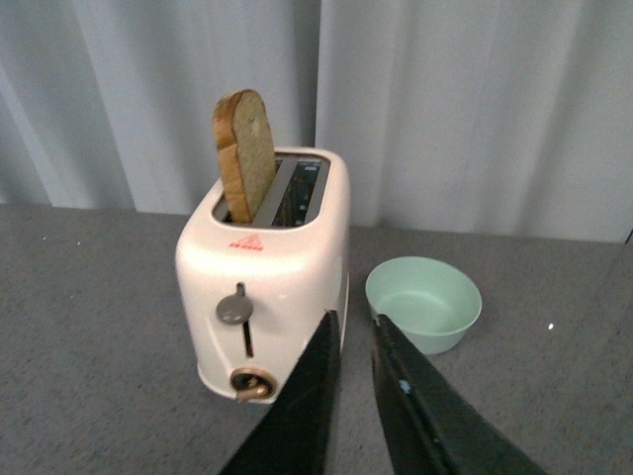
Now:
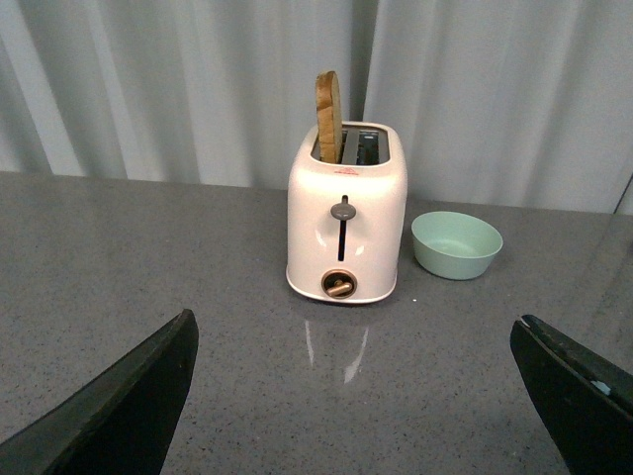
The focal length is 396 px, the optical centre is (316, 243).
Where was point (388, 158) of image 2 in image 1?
[316, 214]
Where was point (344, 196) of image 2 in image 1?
[240, 284]
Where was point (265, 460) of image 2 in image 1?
out of view
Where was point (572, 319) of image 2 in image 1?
[570, 418]
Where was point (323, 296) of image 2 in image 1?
[236, 395]
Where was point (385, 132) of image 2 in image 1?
[328, 162]
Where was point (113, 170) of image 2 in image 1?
[35, 195]
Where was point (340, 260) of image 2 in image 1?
[250, 357]
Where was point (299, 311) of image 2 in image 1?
[209, 410]
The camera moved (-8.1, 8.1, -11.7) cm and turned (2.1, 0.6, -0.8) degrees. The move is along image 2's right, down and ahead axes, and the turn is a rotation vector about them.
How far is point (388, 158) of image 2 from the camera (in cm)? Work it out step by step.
In image 1: (316, 214)
Lens distortion: small
With the camera's turn undone = (316, 214) rotated by (-2.1, -0.6, 0.8) degrees = (312, 229)
Shift in x = 312 - 388 = -76 px
Pixels from centre = 312 - 316 = -4 px
Depth = (focal length × move right - pixels from centre × move ahead) / shift = (396 × (-8.1) - (-4) × (-11.7)) / (-76) = (-3207.6 - 46.8) / (-76) = -3254.4 / (-76) = 42.8 cm
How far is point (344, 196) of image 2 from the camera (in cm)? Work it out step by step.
In image 1: (240, 284)
Lens distortion: small
With the camera's turn undone = (240, 284) rotated by (-2.1, -0.6, 0.8) degrees = (235, 298)
Shift in x = 235 - 344 = -109 px
Pixels from centre = 235 - 316 = -81 px
Depth = (focal length × move right - pixels from centre × move ahead) / shift = (396 × (-8.1) - (-81) × (-11.7)) / (-109) = (-3207.6 - 947.7) / (-109) = -4155.3 / (-109) = 38.1 cm
